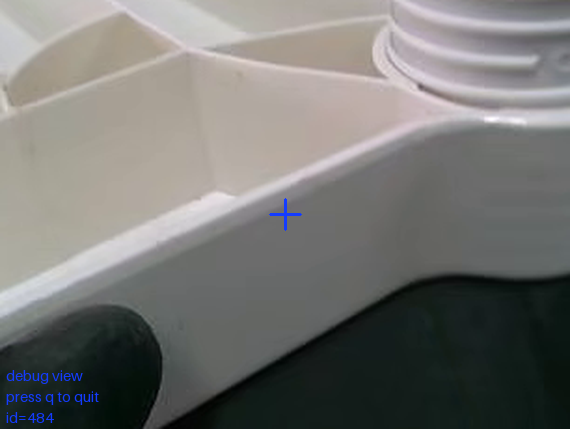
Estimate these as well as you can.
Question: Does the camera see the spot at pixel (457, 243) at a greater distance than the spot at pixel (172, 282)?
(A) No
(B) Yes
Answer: (B)

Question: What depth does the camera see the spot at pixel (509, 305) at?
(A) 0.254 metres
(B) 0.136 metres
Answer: (B)

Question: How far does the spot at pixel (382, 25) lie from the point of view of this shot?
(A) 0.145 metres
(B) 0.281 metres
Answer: (A)

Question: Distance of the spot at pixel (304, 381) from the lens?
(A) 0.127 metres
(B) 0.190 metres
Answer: (A)

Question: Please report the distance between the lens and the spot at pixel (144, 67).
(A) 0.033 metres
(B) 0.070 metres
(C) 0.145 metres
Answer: (C)

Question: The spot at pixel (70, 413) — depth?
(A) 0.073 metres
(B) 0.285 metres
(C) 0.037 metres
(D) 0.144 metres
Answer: (A)

